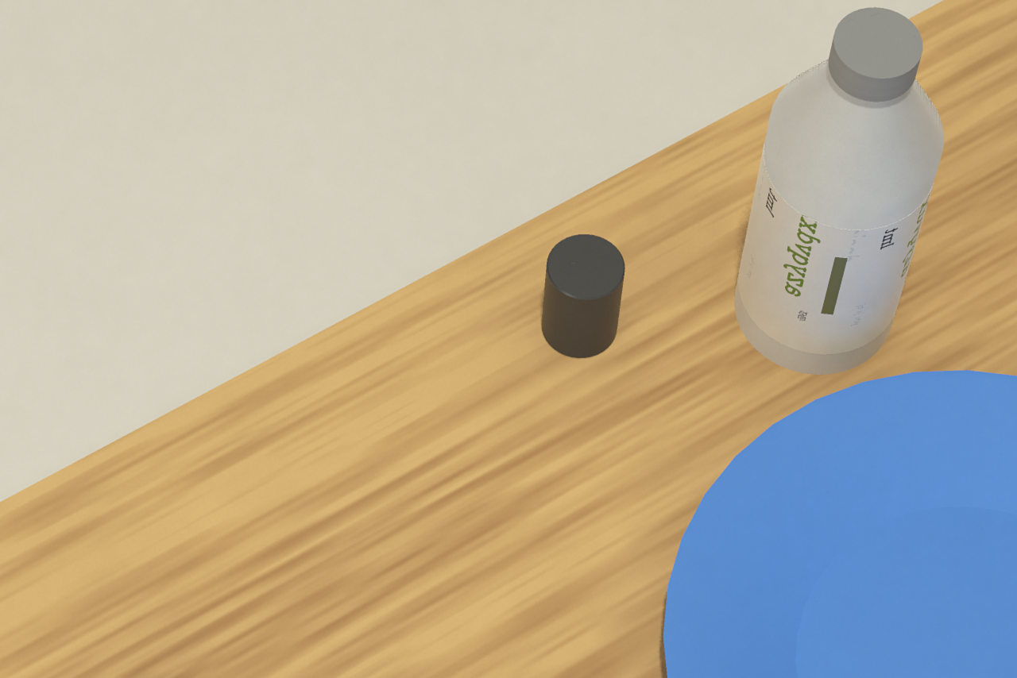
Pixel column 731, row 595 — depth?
Approx. 976 millimeters.
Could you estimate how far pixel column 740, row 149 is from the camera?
Approx. 1096 millimeters.
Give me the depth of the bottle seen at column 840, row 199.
Approx. 944 millimeters.
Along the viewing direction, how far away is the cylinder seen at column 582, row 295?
Approx. 1006 millimeters.
